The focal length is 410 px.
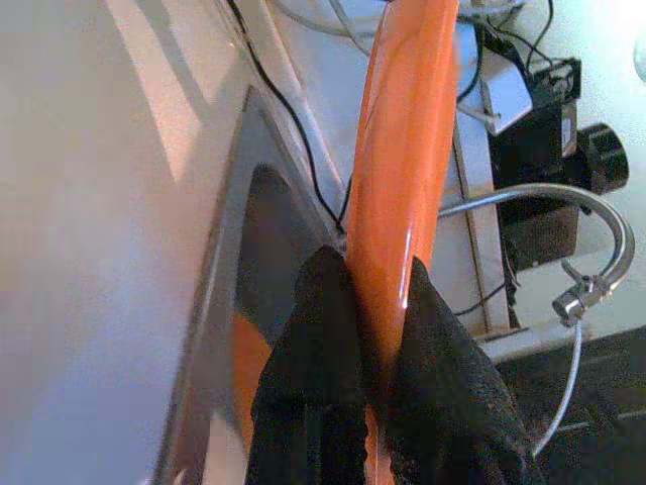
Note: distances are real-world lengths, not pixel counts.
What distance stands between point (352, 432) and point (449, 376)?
1.7 cm

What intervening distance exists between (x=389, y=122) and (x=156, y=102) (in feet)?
0.64

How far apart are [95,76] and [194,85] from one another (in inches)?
4.33

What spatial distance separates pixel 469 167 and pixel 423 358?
532mm

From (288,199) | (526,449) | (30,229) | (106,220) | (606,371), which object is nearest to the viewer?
(526,449)

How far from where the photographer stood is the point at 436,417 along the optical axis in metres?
0.06

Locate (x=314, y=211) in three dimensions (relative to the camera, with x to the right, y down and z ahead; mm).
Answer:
(-10, -45, 522)

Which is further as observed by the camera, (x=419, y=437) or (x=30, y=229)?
(x=30, y=229)

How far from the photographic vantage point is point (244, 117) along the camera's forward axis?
360 mm

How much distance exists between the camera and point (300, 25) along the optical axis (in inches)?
17.40

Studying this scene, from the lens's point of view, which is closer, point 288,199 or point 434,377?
point 434,377

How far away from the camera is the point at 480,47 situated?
17.91 inches

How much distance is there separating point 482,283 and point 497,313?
3.44 inches

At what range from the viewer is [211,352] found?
19.5 cm

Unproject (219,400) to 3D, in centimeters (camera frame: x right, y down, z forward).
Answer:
(-4.7, 7.0, 19.1)

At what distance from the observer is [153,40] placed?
0.796ft

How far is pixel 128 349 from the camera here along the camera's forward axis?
5.84 inches

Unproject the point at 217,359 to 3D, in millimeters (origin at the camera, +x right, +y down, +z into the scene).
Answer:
(-51, 54, 199)

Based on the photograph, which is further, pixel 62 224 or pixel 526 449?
pixel 62 224

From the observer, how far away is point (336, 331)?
6.6cm

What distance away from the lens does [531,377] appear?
660mm

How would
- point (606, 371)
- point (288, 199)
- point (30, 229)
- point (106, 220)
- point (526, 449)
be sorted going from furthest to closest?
1. point (606, 371)
2. point (288, 199)
3. point (106, 220)
4. point (30, 229)
5. point (526, 449)
